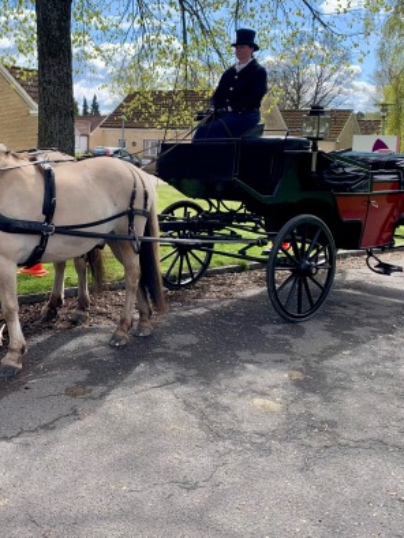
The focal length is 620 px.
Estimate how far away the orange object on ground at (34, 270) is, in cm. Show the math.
Opposite edges: (18, 273), (44, 266)
True span: about 34.1 cm
Apparent span = sqrt((44 - 18)^2 + (273 - 266)^2) = 27 px
Distance = focal length * true span / apparent span = 620 * 34.1 / 27 = 783.0 cm
